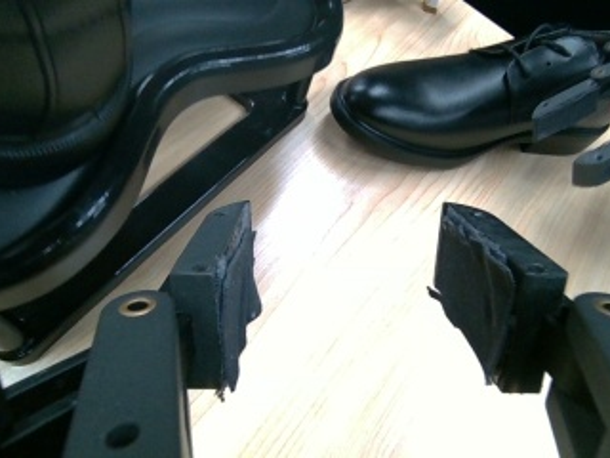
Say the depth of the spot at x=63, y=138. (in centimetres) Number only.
14.8
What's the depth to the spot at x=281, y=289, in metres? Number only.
0.271
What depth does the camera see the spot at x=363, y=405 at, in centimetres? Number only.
24.9
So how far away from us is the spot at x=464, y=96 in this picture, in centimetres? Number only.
31.7
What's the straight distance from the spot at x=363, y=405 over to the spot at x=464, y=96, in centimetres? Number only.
23.6
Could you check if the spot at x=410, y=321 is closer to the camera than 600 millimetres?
Yes.
